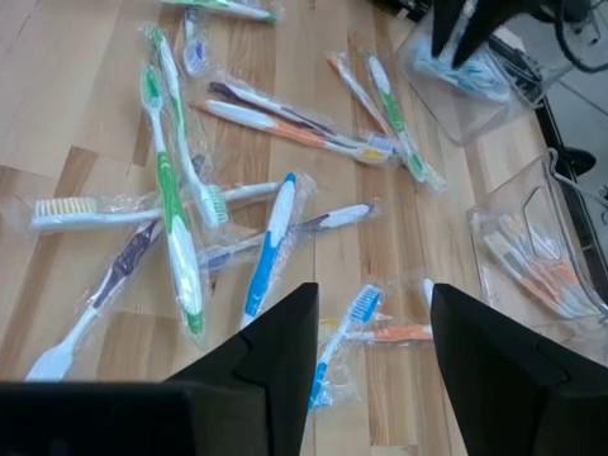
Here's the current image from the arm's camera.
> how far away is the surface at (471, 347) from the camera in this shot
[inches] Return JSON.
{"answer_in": 3.1}
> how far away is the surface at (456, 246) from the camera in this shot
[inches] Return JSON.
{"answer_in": 16.5}
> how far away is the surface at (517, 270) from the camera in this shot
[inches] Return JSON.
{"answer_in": 17.6}
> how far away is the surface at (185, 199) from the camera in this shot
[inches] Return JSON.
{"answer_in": 10.5}
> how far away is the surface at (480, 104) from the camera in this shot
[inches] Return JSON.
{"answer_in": 21.5}
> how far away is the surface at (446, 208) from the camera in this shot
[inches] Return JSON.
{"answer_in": 17.3}
